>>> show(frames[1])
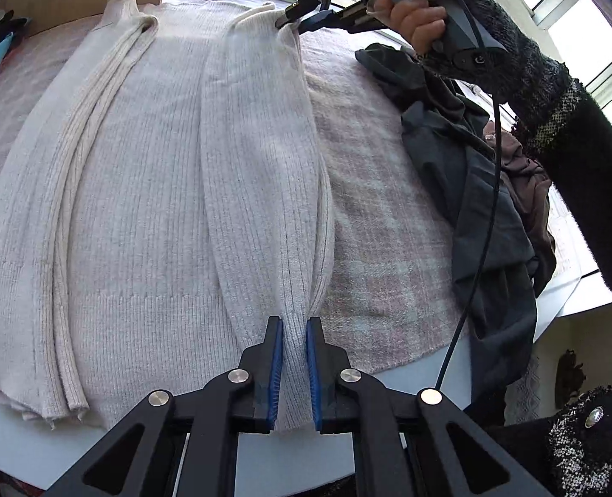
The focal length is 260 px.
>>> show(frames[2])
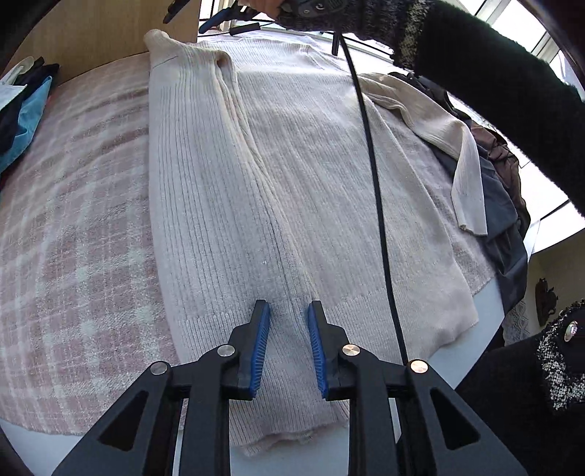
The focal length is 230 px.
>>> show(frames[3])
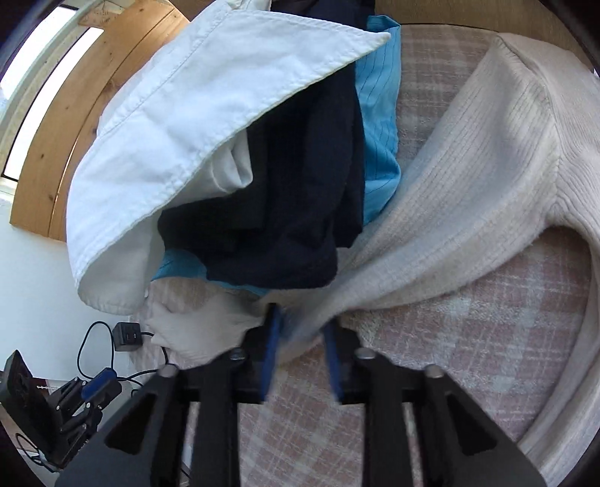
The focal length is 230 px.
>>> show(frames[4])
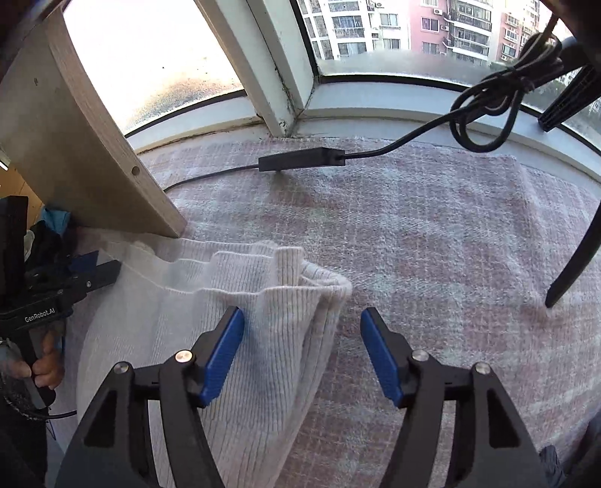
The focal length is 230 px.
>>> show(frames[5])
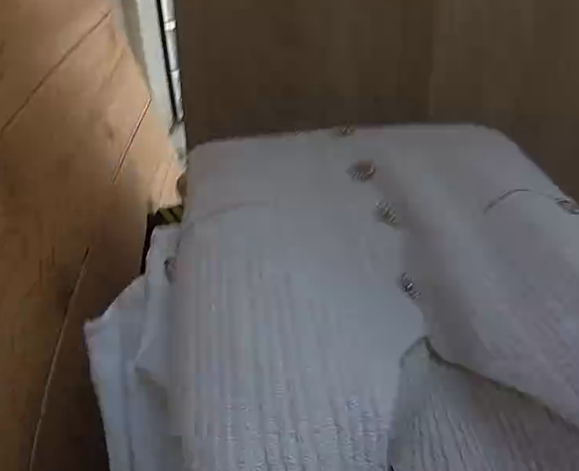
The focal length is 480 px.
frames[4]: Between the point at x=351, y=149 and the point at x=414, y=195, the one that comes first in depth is the point at x=414, y=195.
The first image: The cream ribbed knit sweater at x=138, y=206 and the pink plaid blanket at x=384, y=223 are 18.5 centimeters apart.
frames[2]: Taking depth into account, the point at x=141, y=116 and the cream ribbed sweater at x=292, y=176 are 17.2 centimeters apart.
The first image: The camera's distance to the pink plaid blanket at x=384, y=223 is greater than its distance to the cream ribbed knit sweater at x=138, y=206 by 7.6 centimeters.
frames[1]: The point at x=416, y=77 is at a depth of 26.6 centimeters.
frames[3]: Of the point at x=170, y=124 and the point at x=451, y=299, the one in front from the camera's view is the point at x=170, y=124.
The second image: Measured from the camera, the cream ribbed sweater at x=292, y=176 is 17.6 centimeters away.
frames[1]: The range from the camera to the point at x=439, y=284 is 21.4 centimeters.
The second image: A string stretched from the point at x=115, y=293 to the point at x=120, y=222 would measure 4.9 centimeters.
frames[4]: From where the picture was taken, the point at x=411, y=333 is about 11.7 centimeters away.
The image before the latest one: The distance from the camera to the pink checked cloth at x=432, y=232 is 13.4 centimeters.
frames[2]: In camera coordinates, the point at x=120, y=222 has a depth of 12.4 centimeters.
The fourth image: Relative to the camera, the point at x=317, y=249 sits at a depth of 15.0 centimeters.
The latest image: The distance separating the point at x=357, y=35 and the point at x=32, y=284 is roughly 25.1 centimeters.
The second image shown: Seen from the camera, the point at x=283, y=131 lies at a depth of 19.5 centimeters.
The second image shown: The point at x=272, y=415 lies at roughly 10.1 centimeters from the camera.
